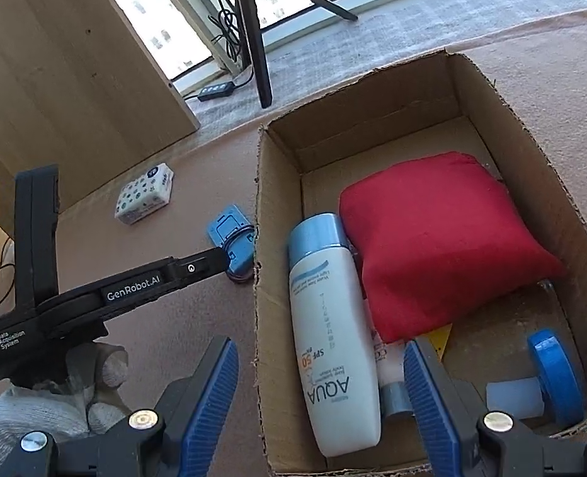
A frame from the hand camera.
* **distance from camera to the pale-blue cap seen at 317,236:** 235 millimetres.
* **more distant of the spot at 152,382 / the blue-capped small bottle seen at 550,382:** The spot at 152,382.
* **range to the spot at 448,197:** 205 millimetres.
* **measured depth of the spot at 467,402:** 79 millimetres.
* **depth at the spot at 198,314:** 315 millimetres.
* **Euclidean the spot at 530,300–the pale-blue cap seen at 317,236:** 132 millimetres.
